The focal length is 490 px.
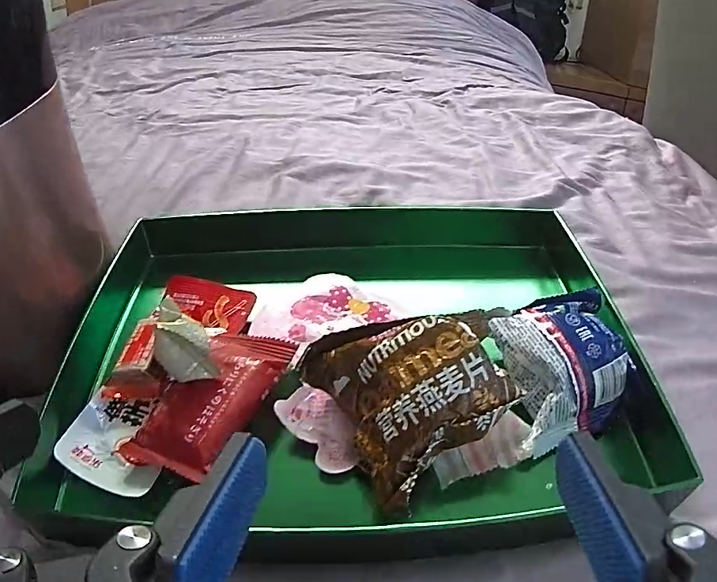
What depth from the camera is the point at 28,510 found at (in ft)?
0.510

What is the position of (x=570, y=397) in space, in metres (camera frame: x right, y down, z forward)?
(0.097, 0.049, 0.206)

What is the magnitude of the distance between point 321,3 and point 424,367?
1238 mm

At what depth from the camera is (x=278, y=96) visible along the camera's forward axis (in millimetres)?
638

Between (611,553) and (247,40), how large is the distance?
3.716 feet

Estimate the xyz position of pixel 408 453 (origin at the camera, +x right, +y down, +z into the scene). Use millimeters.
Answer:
(19, 64, 184)

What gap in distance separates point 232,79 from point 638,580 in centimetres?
80.3

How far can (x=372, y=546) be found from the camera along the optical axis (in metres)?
0.163

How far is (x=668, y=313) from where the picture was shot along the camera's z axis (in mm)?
281

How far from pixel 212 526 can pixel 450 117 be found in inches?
21.92

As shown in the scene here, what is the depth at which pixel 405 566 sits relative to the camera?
0.168 metres

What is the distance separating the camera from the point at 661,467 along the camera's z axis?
7.47 inches

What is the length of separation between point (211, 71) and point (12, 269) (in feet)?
2.141

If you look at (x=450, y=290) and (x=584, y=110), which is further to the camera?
(x=584, y=110)

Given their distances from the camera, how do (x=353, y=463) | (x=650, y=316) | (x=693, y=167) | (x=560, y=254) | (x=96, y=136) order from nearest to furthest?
1. (x=353, y=463)
2. (x=650, y=316)
3. (x=560, y=254)
4. (x=693, y=167)
5. (x=96, y=136)

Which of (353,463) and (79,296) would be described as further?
(79,296)

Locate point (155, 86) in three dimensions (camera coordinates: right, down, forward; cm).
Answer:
(-33.3, -32.8, 68.7)

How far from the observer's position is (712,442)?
0.658 feet

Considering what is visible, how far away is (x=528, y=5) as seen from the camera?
1.385 meters

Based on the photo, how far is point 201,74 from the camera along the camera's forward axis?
0.732m

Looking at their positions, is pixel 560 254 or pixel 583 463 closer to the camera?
pixel 583 463

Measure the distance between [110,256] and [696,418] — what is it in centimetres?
37.4

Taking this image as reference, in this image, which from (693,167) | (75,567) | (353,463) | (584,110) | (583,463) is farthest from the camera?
(584,110)
